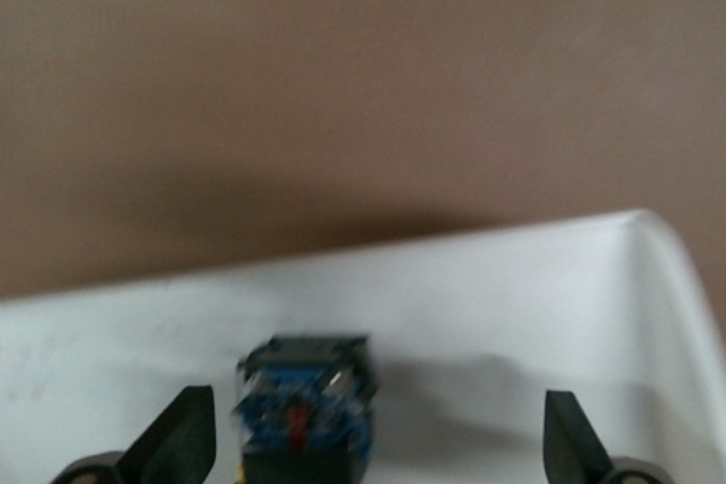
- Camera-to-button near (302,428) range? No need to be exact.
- ~22 centimetres
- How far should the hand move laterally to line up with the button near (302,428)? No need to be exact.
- 4 centimetres to the left
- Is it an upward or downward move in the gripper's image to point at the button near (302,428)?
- down
